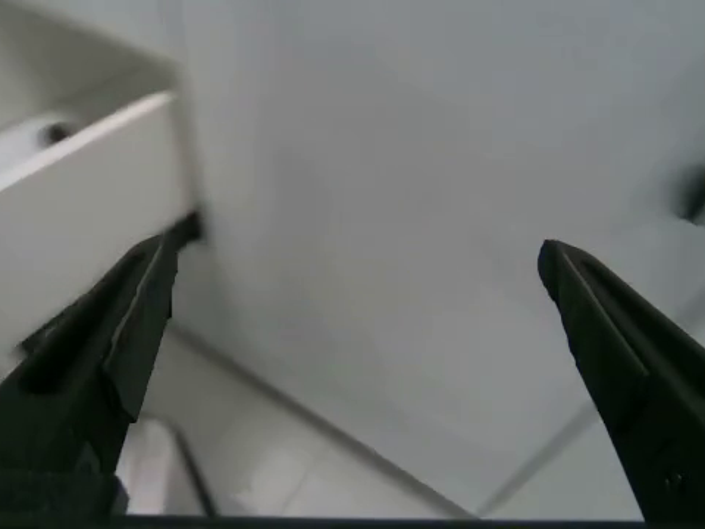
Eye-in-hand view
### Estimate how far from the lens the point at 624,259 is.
0.282 metres

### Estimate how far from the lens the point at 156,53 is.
0.369 metres

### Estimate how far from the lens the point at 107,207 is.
0.441 metres

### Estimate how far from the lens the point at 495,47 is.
0.245 metres

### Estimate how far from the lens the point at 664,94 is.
0.224 metres

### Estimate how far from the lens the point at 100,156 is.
0.408 metres

